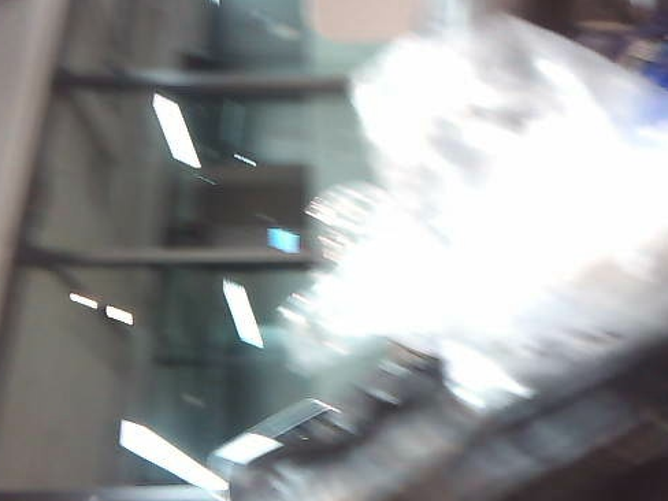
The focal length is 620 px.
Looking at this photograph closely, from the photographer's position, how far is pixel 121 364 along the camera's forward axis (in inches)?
147.32

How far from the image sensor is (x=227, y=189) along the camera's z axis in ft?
11.822

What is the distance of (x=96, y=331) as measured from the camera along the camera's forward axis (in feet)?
11.650

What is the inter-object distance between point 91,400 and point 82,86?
67.03 inches

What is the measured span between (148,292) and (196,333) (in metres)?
0.378

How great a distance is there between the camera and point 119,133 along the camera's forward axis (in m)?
3.766

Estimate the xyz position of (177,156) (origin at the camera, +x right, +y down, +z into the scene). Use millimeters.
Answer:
(-913, -546, 3707)

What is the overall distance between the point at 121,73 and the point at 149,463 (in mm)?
2213

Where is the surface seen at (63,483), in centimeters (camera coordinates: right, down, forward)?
(-135.7, 117.5, 317.9)

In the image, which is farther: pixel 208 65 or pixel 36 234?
pixel 208 65

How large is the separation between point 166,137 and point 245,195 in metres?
0.618

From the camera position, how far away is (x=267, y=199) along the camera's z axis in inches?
139.47

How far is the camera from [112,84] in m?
3.610

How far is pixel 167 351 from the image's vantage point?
372.3 centimetres

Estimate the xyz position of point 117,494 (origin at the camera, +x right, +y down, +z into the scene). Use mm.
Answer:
(-985, 1113, 2864)

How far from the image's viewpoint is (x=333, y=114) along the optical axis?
134.36 inches

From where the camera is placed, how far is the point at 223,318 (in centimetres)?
369.8

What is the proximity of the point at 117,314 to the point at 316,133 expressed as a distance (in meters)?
1.587

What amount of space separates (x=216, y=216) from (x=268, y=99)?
0.759m
